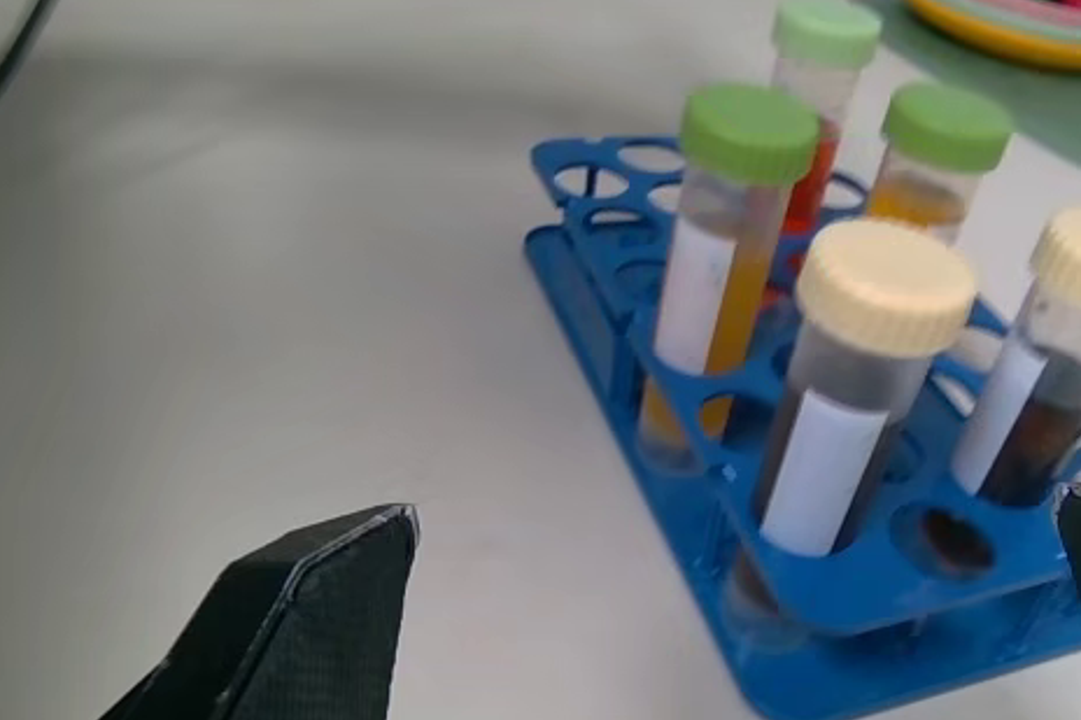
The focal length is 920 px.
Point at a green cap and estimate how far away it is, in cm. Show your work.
Position in the image: (937, 124)
Edges: (888, 109), (1004, 144)
Span in pixels = sqrt((1004 - 888)^2 + (144 - 109)^2) = 121 px
Physical span: about 3.3 cm
Distance = focal length * physical span / span in pixels = 920 * 3.3 / 121 = 25.1 cm
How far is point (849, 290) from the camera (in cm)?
17.7
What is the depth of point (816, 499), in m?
0.211
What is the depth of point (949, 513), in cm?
24.4
